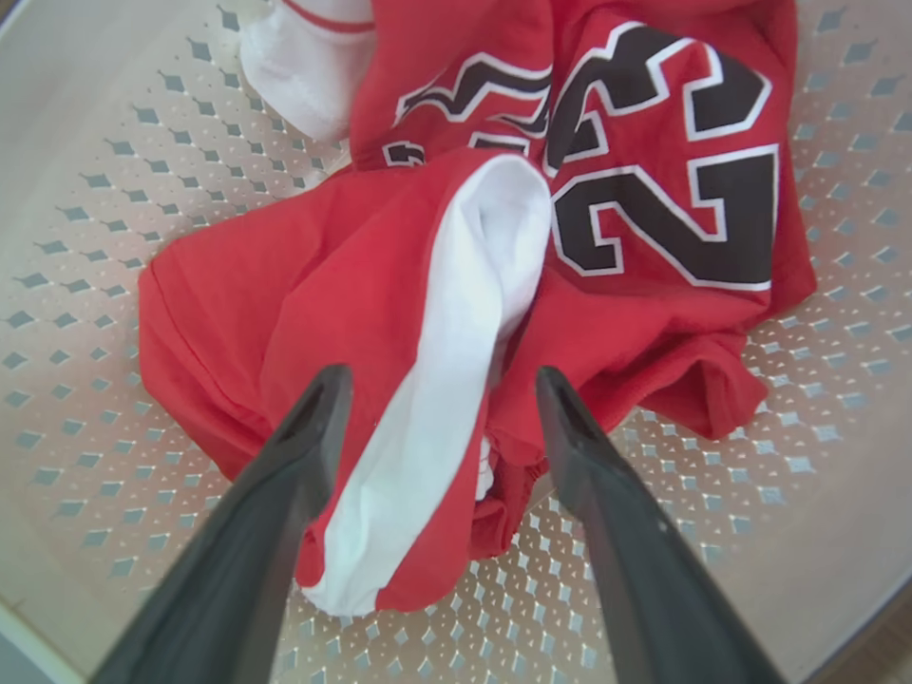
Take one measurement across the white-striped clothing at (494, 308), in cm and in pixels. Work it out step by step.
True size ≈ 24.4 cm
Edge pixels: (139, 308), (792, 308)
Size in pixels = 792 - 139 = 653 px
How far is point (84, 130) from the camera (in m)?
0.12
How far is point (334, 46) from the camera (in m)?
0.13
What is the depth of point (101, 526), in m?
0.15
